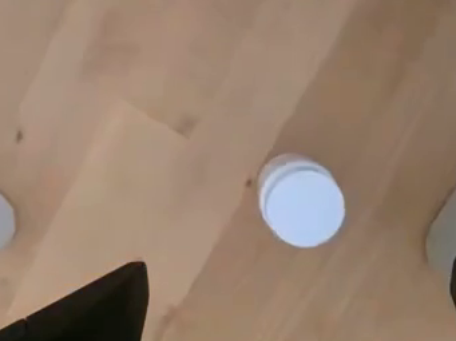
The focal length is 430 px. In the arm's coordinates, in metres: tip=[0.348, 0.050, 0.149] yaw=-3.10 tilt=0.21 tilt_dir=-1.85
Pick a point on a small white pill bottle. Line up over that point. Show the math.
Small white pill bottle: at (301, 202)
Where the gripper would land: (268, 212)
Error right in the picture ~ 0.014 m
Error up in the picture ~ 0.004 m
Picture right, in the arm's axes = (cos(yaw), sin(yaw)) = (cos(-3.10), sin(-3.10)) = (-0.999, -0.042)
Picture up, in the arm's axes = (-sin(yaw), cos(yaw)) = (0.042, -0.999)
Move = error right * picture right + error up * picture up = 0.014 * (-0.999, -0.042) + 0.004 * (0.042, -0.999) = (-0.014, -0.005) m
New position = tip + move = (0.348, 0.050) + (-0.014, -0.005) = (0.334, 0.045) m
Length of the move = sqrt((-0.014)**2 + (-0.005)**2) = 0.015 m
Lined up to begin with (within 0.02 m)? 0.015 < 0.02, so yes
